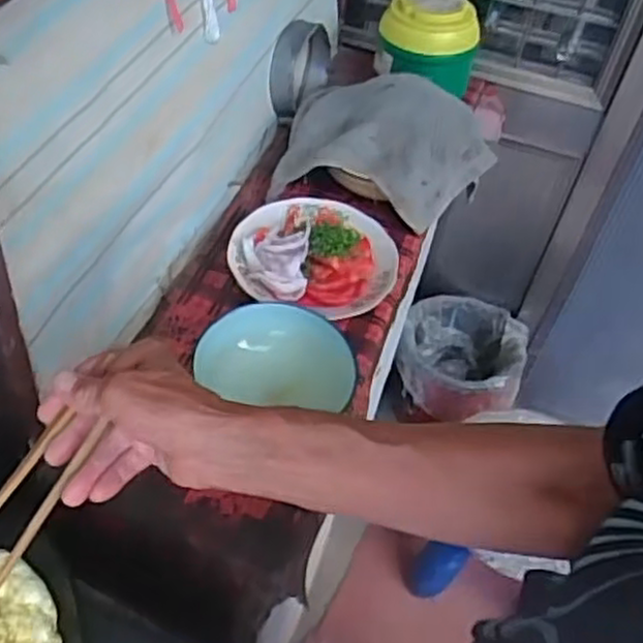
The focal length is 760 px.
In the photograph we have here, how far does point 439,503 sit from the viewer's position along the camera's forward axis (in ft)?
1.50

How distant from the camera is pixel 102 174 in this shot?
693 millimetres

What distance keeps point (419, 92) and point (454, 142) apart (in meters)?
0.08

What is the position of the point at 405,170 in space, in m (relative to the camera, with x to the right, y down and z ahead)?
(0.100, -0.186, 0.926)

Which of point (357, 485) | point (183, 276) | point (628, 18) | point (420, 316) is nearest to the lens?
point (357, 485)

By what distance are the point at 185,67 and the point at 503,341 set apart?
96.9cm

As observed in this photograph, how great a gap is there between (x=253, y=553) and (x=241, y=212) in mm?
457

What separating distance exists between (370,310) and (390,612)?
77.7 centimetres

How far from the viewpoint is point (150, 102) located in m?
0.74

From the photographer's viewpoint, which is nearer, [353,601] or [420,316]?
[353,601]

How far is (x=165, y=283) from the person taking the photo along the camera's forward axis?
0.86 metres

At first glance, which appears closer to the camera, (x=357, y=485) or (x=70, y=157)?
(x=357, y=485)

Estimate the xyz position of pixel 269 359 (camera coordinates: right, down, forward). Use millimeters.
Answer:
(-55, 36, 773)

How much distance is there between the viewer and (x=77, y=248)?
672 mm

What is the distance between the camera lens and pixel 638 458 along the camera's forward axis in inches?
16.54

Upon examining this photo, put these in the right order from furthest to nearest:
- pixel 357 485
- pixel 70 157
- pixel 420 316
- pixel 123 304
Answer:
pixel 420 316 → pixel 123 304 → pixel 70 157 → pixel 357 485

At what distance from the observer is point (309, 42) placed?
3.310ft

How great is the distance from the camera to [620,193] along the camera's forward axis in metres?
1.29

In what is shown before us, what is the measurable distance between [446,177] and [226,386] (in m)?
0.39

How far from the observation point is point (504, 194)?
1.36 m

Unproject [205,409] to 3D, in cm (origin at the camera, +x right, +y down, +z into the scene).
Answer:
(-6.8, 4.9, 43.8)

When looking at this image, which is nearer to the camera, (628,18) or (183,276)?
(183,276)

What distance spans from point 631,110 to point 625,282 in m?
0.31
